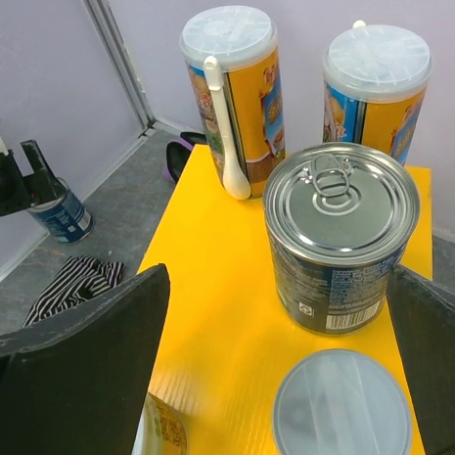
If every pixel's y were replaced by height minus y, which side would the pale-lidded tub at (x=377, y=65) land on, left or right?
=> Right
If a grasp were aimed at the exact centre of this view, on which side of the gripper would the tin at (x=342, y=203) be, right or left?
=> Right
